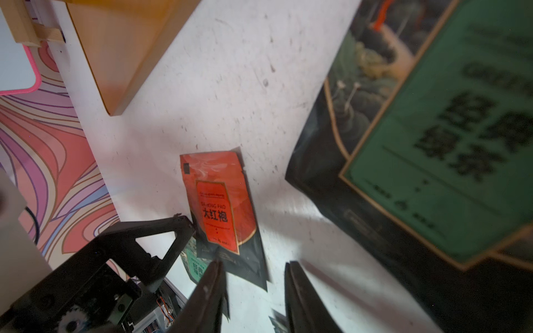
* **jaws-to-green label at column 441, row 164 translation:** 5 centimetres to the right, then 7 centimetres up, then 2 centimetres back
